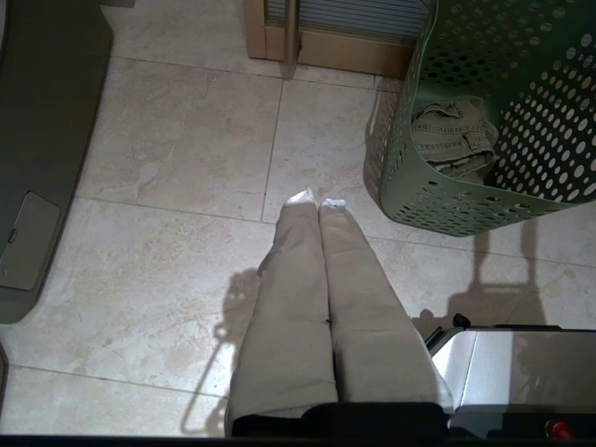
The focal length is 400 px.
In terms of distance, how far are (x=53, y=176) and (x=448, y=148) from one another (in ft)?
2.430

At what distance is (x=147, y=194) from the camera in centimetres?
84.6

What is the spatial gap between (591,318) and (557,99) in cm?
43.7

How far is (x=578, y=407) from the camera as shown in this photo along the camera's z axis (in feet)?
1.746

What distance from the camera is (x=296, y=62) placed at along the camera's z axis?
87.7cm

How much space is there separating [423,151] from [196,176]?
1.519 ft

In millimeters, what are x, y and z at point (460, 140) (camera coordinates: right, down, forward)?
(309, -159, 788)

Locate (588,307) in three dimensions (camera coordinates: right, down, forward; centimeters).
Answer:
(57.8, 16.7, 82.6)

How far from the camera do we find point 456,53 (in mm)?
821

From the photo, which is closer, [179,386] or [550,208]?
[550,208]

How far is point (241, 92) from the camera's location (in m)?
0.909

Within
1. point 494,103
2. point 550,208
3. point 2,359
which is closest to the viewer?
point 550,208

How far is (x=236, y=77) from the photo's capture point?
36.17 inches

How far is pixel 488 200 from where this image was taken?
57.9cm

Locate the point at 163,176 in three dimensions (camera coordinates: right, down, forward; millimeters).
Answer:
(-292, -103, 857)

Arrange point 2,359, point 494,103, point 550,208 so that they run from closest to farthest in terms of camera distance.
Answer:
point 550,208 < point 2,359 < point 494,103

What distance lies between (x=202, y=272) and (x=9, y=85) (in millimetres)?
445

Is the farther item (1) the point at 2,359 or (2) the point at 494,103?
(2) the point at 494,103

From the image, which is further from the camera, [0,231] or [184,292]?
[184,292]

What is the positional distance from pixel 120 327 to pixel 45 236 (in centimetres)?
22.4

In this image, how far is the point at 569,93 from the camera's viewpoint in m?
0.684

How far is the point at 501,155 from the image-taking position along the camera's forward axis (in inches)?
33.28

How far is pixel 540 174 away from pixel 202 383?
0.710m
